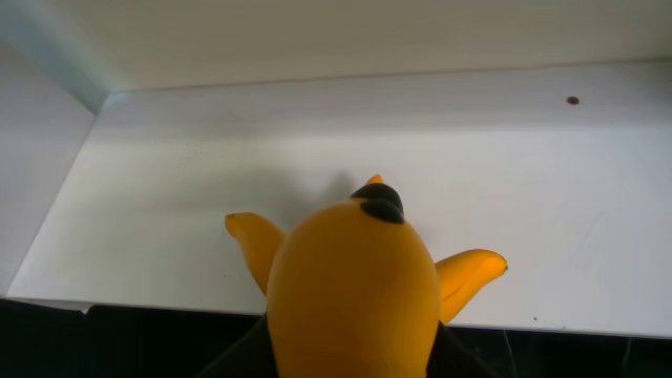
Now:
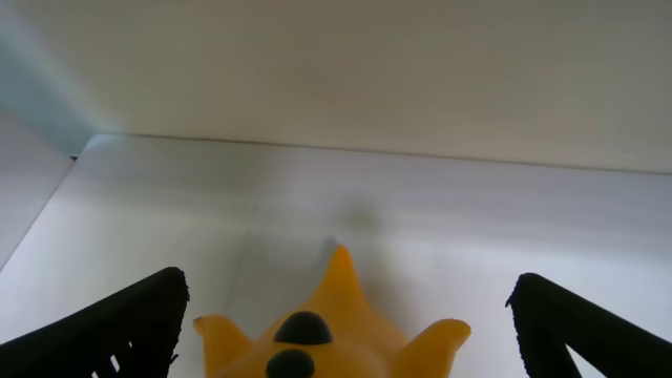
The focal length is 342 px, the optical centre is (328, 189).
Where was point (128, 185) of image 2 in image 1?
[143, 128]
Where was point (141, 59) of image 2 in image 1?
[143, 18]
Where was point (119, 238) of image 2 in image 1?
[142, 166]
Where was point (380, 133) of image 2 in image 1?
[338, 60]
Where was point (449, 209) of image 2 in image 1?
[397, 111]
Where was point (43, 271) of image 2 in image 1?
[87, 196]
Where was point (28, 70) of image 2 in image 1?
[52, 40]
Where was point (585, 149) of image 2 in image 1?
[496, 51]
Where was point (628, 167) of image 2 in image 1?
[533, 63]
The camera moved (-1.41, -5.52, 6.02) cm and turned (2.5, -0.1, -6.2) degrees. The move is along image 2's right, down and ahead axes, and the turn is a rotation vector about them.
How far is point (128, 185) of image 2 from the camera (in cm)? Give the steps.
Match in image 1: (143, 128)
Lens distortion: small
Without the rotation = (143, 128) rotated by (-2.5, 0.1, 6.2) degrees = (152, 124)
Disparity in y = 124 - 185 = -61 px
Pixels from centre = 124 - 189 = -65 px
Depth = (focal length * move down - pixels from centre * move ahead) / disparity = (342 * (-5.52) - (-65) * 6.02) / (-61) = (-1887.84 - (-391.3)) / (-61) = -1496.54 / (-61) = 24.5 cm
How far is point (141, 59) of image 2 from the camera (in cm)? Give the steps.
Match in image 1: (143, 18)
Lens distortion: small
Without the rotation = (143, 18) rotated by (-2.5, 0.1, 6.2) degrees = (166, 18)
Disparity in y = 18 - 59 = -41 px
Pixels from centre = 18 - 189 = -171 px
Depth = (focal length * move down - pixels from centre * move ahead) / disparity = (342 * (-5.52) - (-171) * 6.02) / (-41) = (-1887.84 - (-1029.42)) / (-41) = -858.42 / (-41) = 20.9 cm
